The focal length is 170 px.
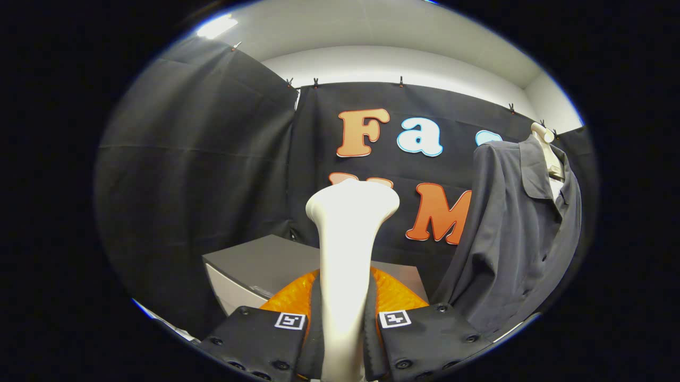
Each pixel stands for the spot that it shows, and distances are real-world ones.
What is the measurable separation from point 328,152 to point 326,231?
0.956 m

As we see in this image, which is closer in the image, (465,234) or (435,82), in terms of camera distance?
(465,234)

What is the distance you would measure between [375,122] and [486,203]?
88.1 centimetres

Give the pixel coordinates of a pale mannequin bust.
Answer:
[544,140]

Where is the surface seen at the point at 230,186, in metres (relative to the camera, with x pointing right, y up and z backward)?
(-0.510, 0.059, -0.663)

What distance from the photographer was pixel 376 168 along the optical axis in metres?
0.924

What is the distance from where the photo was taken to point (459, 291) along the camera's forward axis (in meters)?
0.232

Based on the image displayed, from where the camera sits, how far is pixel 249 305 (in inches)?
10.38

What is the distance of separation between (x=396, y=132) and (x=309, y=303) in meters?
0.998

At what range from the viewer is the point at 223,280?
0.912 feet

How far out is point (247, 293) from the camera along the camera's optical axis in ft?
0.862

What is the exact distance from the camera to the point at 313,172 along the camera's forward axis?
1.086 m

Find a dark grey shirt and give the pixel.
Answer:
(518,233)

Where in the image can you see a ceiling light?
[217, 25]

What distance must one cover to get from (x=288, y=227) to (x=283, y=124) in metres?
0.772

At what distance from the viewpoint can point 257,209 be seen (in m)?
0.840

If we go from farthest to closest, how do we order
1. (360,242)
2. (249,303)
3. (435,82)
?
(435,82) → (249,303) → (360,242)

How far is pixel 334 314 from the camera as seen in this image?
0.279 feet

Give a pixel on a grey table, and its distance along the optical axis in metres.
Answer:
(255, 262), 0.367 metres

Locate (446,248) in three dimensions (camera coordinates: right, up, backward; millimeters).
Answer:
(546, -312, -782)

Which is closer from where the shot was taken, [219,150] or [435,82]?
[219,150]

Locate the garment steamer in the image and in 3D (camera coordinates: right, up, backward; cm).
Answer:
(348, 254), at (0.3, -4.6, -11.7)
